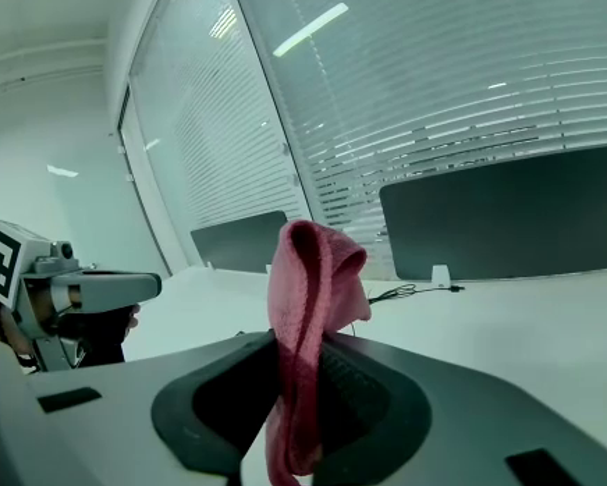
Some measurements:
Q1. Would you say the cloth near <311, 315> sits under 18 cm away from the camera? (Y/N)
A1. Y

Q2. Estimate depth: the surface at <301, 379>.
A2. around 9 cm

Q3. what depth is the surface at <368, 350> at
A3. around 8 cm

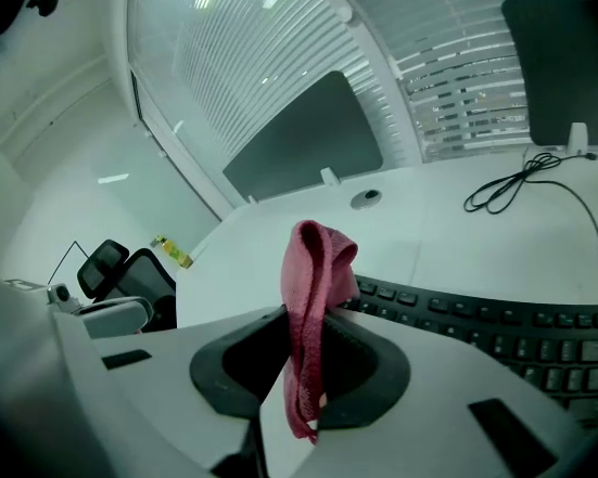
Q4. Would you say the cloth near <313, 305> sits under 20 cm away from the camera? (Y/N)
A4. Y

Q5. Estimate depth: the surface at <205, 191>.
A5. around 183 cm

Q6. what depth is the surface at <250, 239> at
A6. around 53 cm

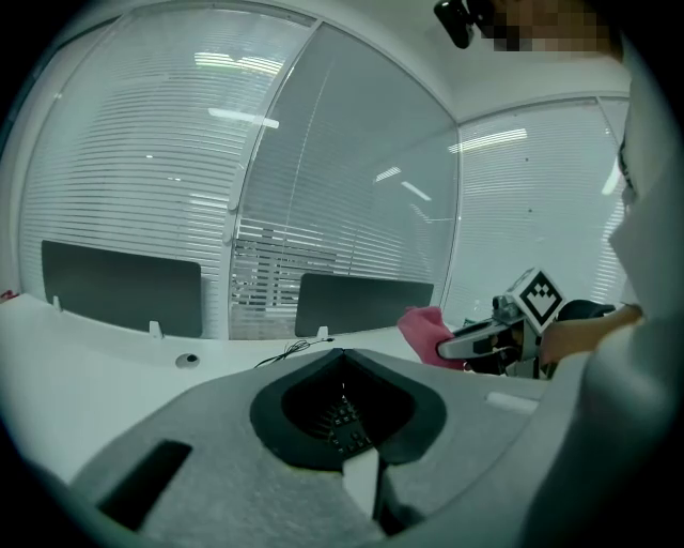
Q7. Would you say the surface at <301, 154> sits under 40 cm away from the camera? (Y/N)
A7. N

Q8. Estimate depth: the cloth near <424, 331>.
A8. around 22 cm

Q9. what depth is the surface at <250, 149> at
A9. around 39 cm

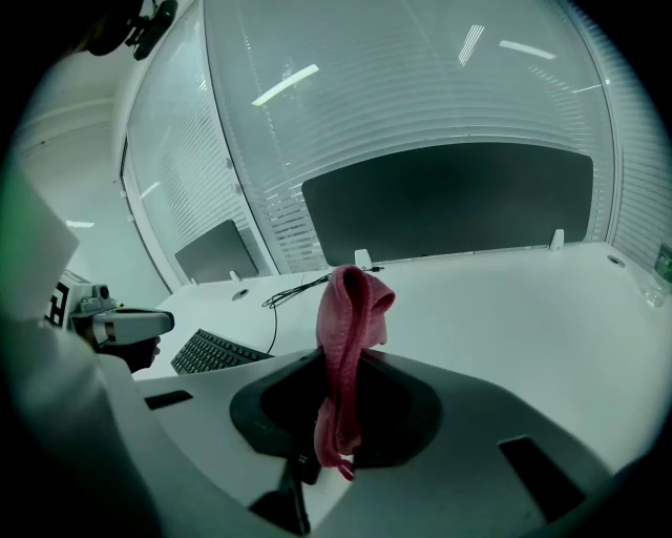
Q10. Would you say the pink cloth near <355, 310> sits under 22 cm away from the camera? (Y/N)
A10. Y

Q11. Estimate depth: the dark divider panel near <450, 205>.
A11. around 28 cm

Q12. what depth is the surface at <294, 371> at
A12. around 7 cm

